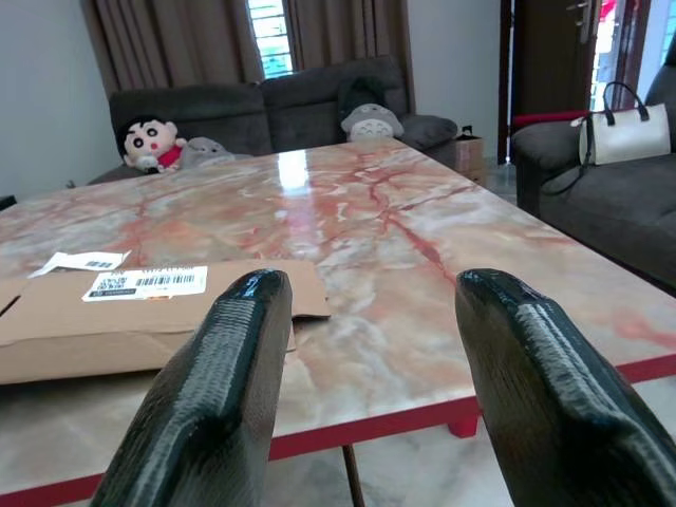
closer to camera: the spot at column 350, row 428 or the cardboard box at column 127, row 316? It's the spot at column 350, row 428.
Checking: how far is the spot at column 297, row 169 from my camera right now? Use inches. 32.9 inches or so.
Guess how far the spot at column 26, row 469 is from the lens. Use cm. Approximately 23.9 centimeters.
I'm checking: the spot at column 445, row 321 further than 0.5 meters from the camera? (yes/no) No.
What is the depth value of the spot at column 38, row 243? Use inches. The spot at column 38, row 243 sits about 24.8 inches away.
